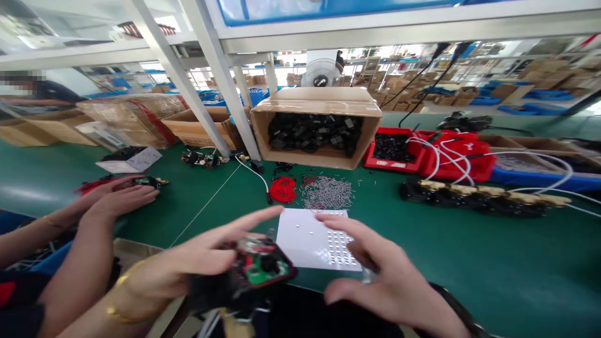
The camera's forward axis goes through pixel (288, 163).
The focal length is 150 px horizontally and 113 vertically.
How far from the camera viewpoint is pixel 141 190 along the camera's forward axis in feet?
1.437

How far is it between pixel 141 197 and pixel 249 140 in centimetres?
40.4

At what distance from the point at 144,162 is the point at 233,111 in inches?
22.02

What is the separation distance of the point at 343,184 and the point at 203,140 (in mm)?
712

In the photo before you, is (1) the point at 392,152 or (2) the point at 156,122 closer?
(1) the point at 392,152

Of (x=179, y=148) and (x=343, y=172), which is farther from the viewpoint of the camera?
(x=179, y=148)

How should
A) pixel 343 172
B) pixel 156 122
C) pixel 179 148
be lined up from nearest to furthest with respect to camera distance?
pixel 343 172 < pixel 156 122 < pixel 179 148

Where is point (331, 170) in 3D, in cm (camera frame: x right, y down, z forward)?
(16.6, 3.8, 56.1)

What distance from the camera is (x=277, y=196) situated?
45.8cm

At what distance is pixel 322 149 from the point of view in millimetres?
668

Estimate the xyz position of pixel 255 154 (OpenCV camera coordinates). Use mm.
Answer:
(-135, -45, 590)

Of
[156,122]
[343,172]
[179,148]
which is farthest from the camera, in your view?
[179,148]

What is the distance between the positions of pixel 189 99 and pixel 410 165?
2.510ft

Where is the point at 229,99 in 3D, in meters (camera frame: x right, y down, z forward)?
(-0.160, -0.226, 0.390)

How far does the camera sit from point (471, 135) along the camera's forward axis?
50.4cm

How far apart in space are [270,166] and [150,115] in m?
0.635

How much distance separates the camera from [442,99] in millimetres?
4085

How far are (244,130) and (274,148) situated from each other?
21.5cm

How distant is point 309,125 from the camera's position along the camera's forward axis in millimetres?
646

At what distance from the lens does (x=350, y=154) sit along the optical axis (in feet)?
2.011

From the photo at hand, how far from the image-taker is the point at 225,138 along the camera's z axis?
2.046ft

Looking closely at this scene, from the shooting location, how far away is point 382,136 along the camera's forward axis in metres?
0.623
